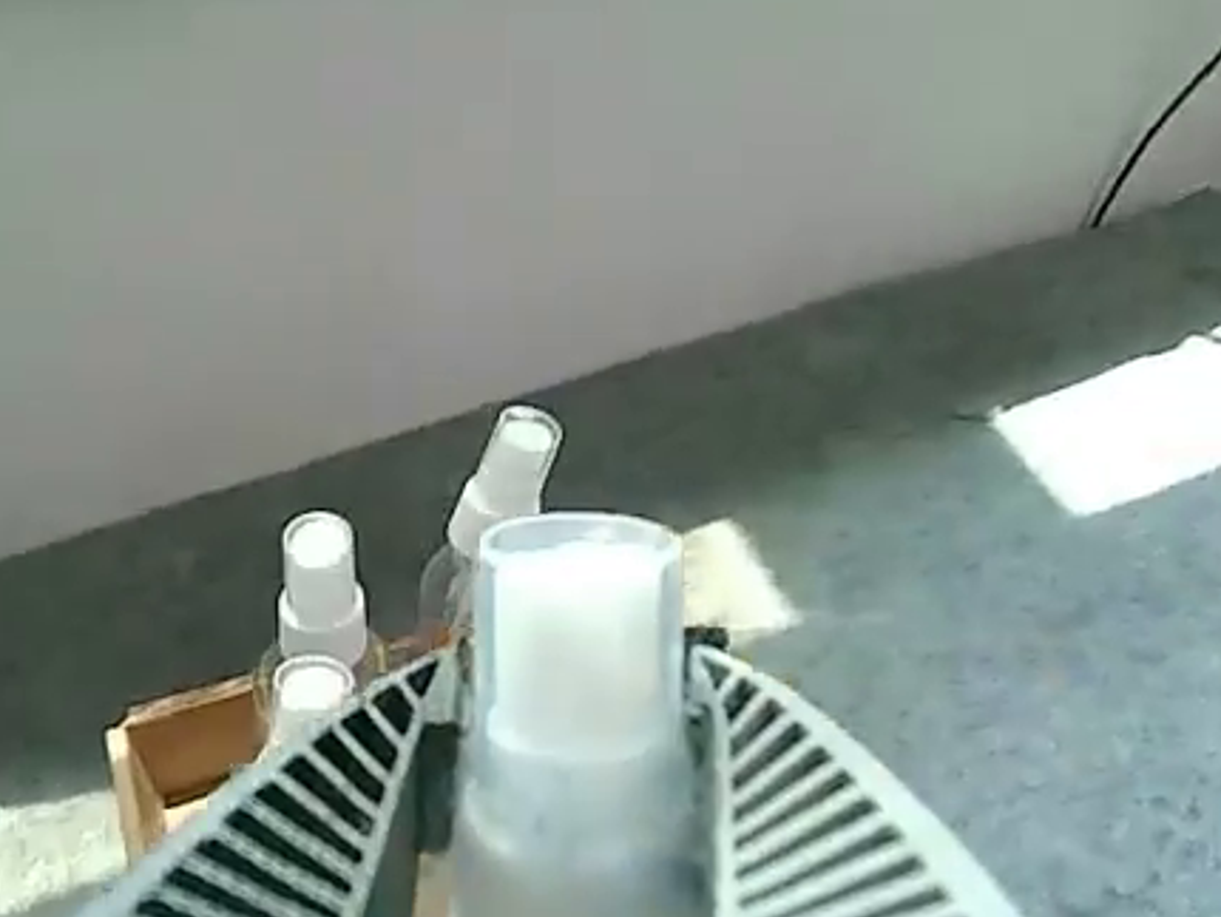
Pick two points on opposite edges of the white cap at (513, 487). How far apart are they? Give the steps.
Actual span ≈ 2.0 cm
Edge pixels: (478, 470), (542, 502)
Span in pixels = √((542 - 478)² + (502 - 470)²) = 72 px
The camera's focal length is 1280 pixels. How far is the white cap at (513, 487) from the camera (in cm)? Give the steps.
Depth = focal length × actual span / span in pixels = 1280 × 2.0 / 72 = 35.6 cm
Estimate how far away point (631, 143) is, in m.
0.511
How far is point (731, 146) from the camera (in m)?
0.535
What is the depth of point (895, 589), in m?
0.493
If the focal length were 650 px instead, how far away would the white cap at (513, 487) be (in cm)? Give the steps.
Depth = focal length × actual span / span in pixels = 650 × 2.0 / 72 = 18.1 cm
